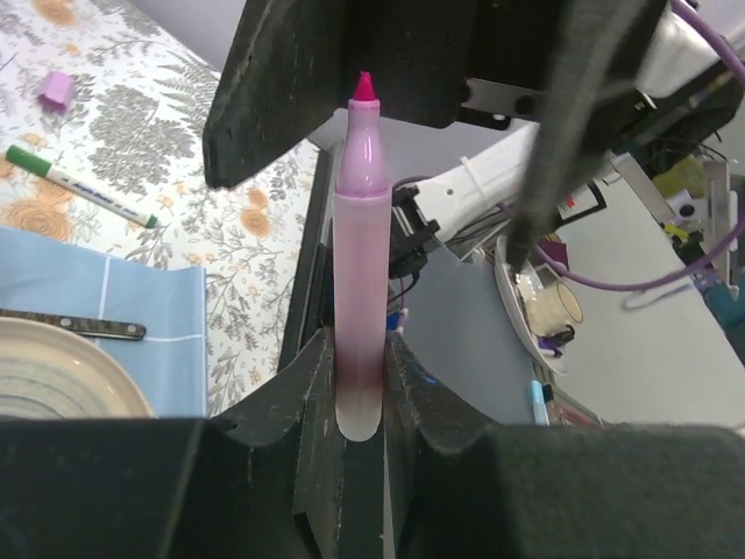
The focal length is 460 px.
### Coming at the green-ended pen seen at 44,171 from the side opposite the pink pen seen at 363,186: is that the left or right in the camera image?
left

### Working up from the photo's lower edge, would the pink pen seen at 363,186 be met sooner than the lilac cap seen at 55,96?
yes

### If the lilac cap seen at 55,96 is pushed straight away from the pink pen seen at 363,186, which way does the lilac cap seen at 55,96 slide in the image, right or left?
left

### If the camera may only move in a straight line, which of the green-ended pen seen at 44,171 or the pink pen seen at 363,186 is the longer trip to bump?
the green-ended pen

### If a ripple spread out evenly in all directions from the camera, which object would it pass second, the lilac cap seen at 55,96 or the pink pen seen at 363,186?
the lilac cap

